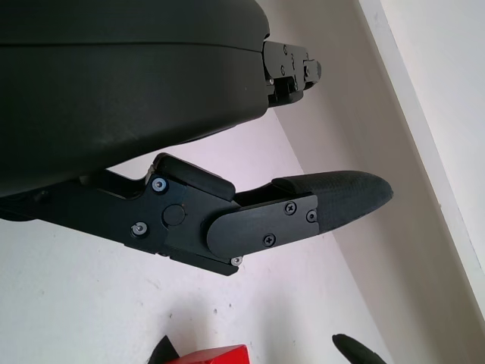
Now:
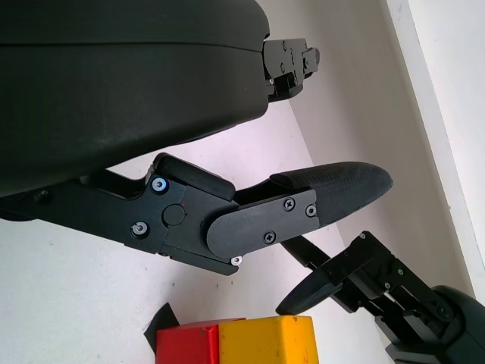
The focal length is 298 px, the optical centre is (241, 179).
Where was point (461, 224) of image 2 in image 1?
[453, 220]
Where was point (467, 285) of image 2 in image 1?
[463, 279]
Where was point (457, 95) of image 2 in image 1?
[438, 96]
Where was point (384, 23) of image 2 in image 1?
[362, 30]
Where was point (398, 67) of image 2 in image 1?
[379, 72]
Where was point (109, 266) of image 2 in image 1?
[103, 307]
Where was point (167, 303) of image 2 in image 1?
[166, 336]
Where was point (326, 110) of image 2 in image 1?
[313, 117]
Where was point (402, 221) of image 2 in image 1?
[396, 221]
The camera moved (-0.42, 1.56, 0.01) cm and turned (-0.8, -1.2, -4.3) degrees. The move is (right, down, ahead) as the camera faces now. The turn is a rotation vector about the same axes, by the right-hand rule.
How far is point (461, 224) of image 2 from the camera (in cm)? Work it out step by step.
Match in image 1: (453, 220)
Lens distortion: small
With the camera's turn undone = (453, 220) rotated by (0.8, 1.2, 4.3) degrees = (458, 233)
Shift in y = 233 − 224 = 9 px, too small to triangulate
Depth ≈ 47.7 cm
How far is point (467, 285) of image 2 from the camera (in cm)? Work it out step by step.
Match in image 1: (463, 279)
Lens distortion: small
With the camera's turn undone = (463, 279) rotated by (0.8, 1.2, 4.3) degrees = (464, 293)
Shift in y = 293 − 285 = 8 px, too small to triangulate
Depth ≈ 53.6 cm
